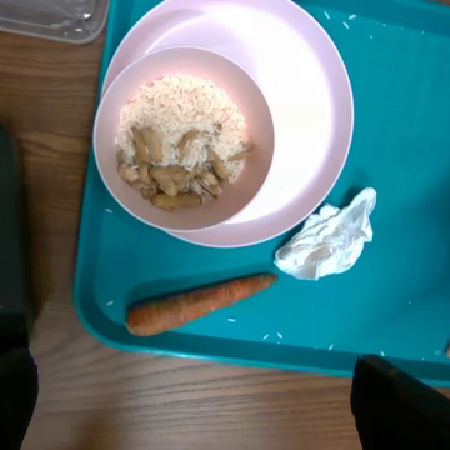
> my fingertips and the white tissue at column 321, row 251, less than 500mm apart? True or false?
true
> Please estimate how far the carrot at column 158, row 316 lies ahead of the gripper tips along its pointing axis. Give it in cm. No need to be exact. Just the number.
18
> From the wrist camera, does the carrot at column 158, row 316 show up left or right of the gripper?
left
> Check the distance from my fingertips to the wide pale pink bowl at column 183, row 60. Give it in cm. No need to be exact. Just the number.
23
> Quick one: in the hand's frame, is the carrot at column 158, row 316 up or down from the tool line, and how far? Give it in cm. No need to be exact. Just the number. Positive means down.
13
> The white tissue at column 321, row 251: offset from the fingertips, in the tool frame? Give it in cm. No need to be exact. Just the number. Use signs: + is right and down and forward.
[10, 9, 21]
